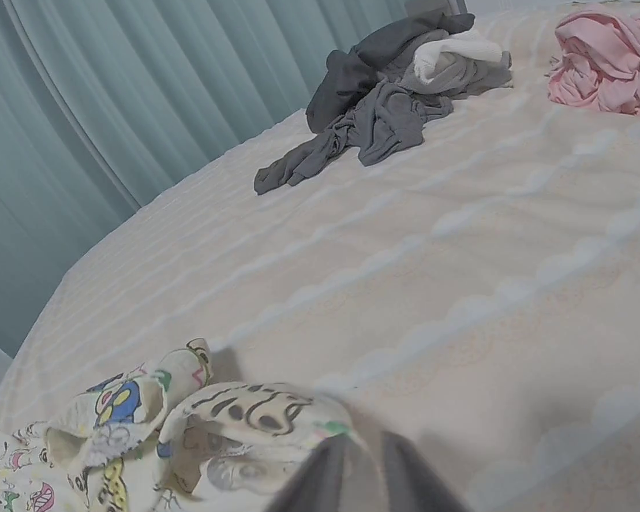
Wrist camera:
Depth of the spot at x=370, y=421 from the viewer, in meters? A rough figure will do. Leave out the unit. 0.12
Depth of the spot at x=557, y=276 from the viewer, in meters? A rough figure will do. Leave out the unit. 0.13
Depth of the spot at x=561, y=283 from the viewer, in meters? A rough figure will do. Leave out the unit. 0.12
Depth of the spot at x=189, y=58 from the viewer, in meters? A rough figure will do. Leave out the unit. 1.13
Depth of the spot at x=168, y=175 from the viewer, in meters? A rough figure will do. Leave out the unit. 1.35
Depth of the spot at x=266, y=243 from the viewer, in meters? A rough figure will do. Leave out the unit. 0.31
